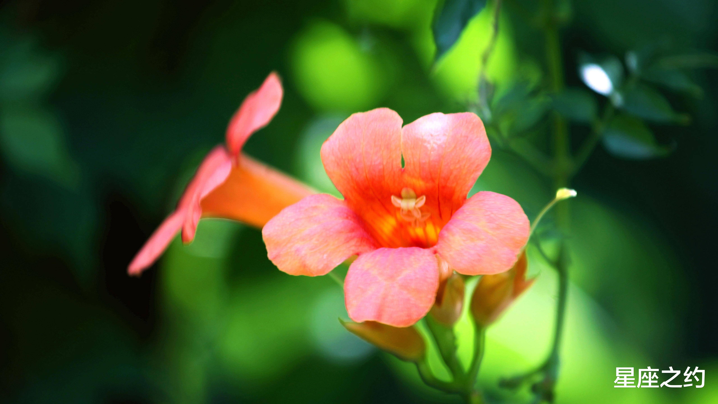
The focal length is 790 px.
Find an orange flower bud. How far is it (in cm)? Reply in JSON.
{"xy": [390, 338], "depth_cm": 18.7}
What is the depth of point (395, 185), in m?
0.170
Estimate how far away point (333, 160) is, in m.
0.166
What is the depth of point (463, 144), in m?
0.158
